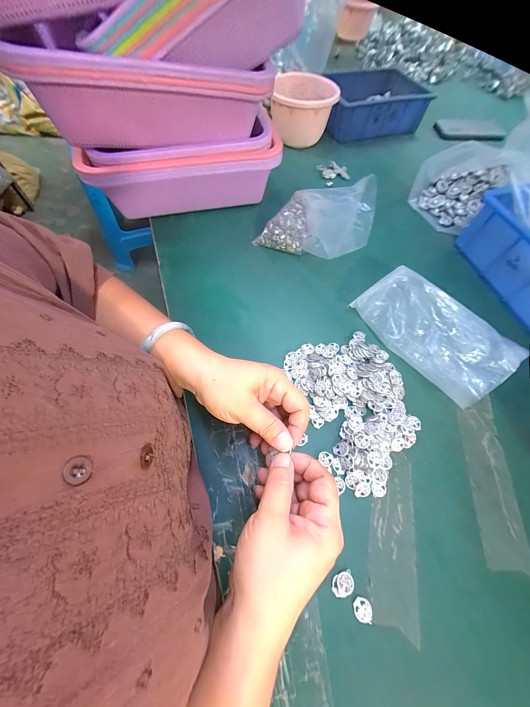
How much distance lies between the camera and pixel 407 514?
247 mm

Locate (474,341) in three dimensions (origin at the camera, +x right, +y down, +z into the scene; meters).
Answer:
(0.244, -0.014, 0.289)

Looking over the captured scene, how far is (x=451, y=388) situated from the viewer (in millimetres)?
278

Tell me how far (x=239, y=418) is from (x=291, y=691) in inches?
8.20

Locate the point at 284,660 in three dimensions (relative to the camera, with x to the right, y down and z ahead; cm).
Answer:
(1.6, 24.3, 19.7)

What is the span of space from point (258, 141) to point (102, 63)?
7.98 inches

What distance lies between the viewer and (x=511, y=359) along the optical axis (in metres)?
0.28

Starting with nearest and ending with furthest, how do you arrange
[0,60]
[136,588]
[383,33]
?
[136,588], [0,60], [383,33]

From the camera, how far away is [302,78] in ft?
1.86

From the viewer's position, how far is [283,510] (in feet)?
0.57

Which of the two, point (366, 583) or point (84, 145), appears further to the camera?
point (84, 145)

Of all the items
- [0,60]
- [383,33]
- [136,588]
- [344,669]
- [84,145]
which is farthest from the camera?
[383,33]

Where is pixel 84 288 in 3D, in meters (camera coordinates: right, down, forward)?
(-0.171, -0.062, 0.236)

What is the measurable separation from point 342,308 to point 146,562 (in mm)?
336

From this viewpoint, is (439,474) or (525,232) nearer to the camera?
(439,474)

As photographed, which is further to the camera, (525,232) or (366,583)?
(525,232)

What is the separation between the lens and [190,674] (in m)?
0.13

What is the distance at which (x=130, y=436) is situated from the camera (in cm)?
15.4

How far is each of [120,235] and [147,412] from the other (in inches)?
51.54

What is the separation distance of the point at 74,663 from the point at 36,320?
16.3 centimetres

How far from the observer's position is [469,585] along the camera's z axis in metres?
0.22

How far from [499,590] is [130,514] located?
0.32 metres

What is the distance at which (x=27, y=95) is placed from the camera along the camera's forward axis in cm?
163.2
